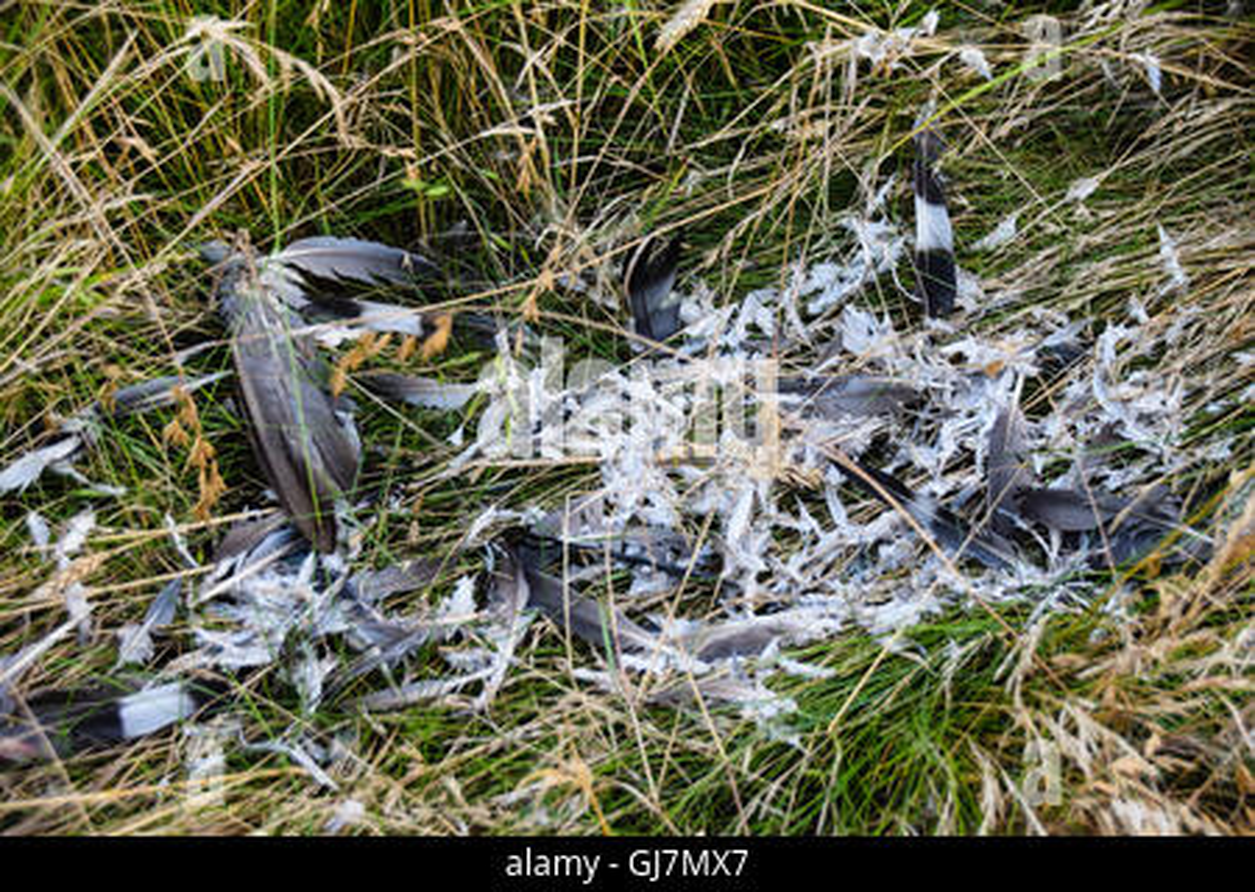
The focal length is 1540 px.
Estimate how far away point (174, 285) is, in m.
0.943
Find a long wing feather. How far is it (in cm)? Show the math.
Position in the image: (291, 411)
Edge pixels: (241, 271), (333, 547)
Apparent size = sqrt((333 - 241)**2 + (547 - 271)**2) = 291 px
True size ~ 17.0 cm
Depth = focal length * true size / apparent size = 1540 * 17.0 / 291 = 90.0 cm
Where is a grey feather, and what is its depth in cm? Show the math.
Position in the image: (932, 229)
Edge pixels: (924, 132), (938, 313)
Apparent size = sqrt((938 - 924)**2 + (313 - 132)**2) = 182 px
True size ~ 11.3 cm
Depth = focal length * true size / apparent size = 1540 * 11.3 / 182 = 95.6 cm
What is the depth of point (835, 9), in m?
1.007
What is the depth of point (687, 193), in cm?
99.5
